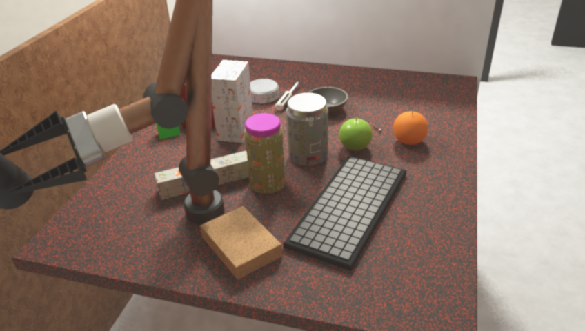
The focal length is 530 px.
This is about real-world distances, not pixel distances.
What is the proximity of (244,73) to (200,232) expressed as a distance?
39.7 cm

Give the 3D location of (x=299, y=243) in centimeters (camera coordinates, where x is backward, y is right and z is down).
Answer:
(-92.8, 1.3, 13.8)

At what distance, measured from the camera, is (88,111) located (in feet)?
4.313

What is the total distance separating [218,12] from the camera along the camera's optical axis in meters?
1.563

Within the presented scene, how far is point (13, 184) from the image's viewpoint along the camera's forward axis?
797mm

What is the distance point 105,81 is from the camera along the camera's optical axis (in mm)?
1367

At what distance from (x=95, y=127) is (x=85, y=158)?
5.1 centimetres

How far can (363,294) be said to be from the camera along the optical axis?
2.788ft

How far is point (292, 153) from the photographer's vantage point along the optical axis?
1.134 metres

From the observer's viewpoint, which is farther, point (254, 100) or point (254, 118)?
point (254, 100)

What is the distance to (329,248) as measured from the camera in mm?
913

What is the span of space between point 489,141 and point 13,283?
73.69 inches

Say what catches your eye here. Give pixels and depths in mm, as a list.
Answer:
- jar [307, 129]: 1081 mm
- box [241, 242]: 915 mm
- can [264, 91]: 1358 mm

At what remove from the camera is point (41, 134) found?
2.716 ft

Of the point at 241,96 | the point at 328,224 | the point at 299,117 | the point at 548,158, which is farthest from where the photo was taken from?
the point at 548,158

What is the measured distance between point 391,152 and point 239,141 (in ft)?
1.145

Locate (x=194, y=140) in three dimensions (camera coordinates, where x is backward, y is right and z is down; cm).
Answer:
(-91.1, -16.8, -4.3)
